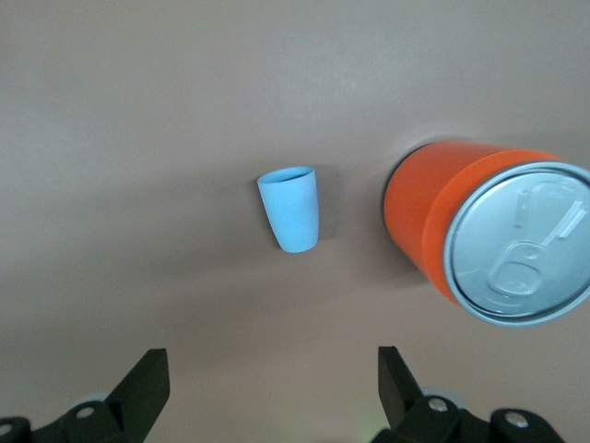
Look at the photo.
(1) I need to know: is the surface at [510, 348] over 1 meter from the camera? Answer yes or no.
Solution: No
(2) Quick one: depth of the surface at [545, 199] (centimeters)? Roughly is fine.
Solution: 32 centimeters
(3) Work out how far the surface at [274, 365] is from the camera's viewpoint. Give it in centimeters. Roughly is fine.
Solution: 60 centimeters
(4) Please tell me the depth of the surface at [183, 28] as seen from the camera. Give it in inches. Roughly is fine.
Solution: 18 inches
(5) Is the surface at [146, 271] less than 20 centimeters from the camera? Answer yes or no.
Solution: No
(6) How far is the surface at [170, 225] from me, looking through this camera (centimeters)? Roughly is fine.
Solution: 54 centimeters
